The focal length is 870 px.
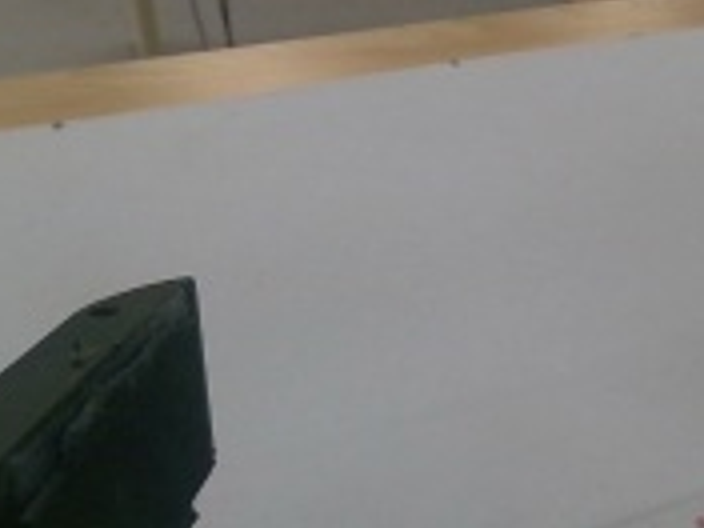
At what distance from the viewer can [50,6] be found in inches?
96.20

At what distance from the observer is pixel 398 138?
0.412 meters

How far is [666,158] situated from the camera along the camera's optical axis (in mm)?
394

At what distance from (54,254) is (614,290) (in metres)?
0.211

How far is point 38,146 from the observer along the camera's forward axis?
1.353 feet

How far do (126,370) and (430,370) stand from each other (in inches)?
8.42

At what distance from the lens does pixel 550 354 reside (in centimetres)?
29.1

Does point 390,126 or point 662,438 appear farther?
point 390,126

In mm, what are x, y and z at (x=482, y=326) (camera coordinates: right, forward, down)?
(47, 305, 22)

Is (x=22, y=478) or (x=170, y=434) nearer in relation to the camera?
(x=22, y=478)

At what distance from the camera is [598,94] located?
447mm

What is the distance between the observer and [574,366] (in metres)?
0.286

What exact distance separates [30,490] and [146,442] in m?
0.016

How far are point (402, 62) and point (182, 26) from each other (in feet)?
4.039

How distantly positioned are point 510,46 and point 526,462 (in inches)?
13.74

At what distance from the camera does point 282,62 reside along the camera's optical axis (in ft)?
1.700

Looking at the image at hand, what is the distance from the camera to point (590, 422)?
265 mm

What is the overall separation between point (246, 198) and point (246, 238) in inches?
1.19

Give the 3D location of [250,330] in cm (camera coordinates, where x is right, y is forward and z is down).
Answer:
(-3.4, 30.7, 2.3)

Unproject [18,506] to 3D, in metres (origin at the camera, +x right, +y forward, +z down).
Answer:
(-0.024, 0.066, 0.017)

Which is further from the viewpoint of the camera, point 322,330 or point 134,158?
point 134,158

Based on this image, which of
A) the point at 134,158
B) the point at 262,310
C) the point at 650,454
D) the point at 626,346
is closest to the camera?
the point at 650,454

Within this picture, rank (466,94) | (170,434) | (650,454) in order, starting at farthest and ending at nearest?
(466,94)
(650,454)
(170,434)
